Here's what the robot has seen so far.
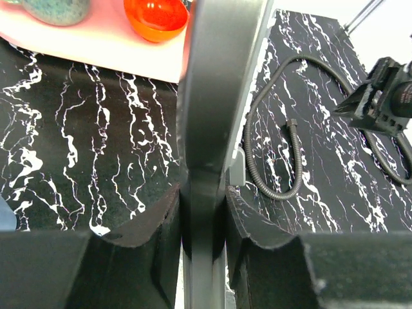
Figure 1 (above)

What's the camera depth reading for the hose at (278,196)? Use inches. around 17.9 inches
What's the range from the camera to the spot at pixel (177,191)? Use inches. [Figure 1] around 4.9 inches
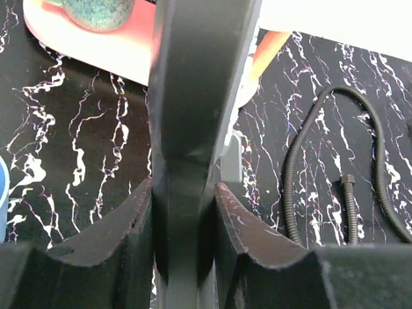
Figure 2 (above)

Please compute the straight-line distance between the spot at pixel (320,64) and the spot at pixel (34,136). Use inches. around 23.4 inches
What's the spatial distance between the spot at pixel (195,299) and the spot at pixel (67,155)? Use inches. around 13.8 inches
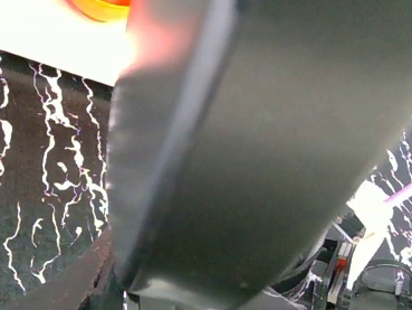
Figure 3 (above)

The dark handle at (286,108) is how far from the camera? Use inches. around 2.0 inches
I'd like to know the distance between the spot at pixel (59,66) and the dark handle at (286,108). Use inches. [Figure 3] around 17.8 inches
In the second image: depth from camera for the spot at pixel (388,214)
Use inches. around 23.1 inches
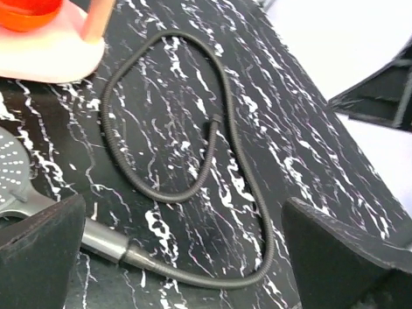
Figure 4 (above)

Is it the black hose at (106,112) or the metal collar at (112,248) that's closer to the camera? the metal collar
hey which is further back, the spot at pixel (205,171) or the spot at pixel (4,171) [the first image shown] the spot at pixel (4,171)
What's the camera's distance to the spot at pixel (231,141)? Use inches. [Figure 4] around 23.8 inches
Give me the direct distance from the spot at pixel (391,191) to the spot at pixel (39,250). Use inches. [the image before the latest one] around 19.6 inches
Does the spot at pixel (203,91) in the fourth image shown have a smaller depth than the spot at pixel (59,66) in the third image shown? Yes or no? no
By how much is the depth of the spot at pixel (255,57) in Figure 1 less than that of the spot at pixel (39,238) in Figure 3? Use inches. 12.2 inches
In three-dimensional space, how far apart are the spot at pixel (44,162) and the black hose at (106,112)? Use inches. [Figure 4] around 4.7 inches
